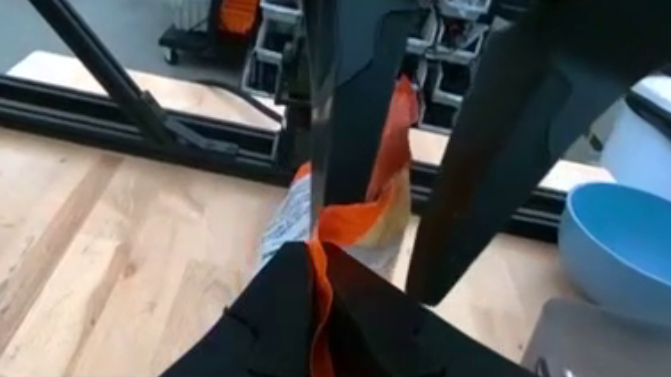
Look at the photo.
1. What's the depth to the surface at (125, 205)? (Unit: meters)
0.48
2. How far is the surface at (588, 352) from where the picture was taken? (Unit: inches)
15
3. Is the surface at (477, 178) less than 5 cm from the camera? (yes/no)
No
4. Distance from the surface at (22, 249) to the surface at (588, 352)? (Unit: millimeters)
398
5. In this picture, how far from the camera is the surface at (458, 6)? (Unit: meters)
2.05
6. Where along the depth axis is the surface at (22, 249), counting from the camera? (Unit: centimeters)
41
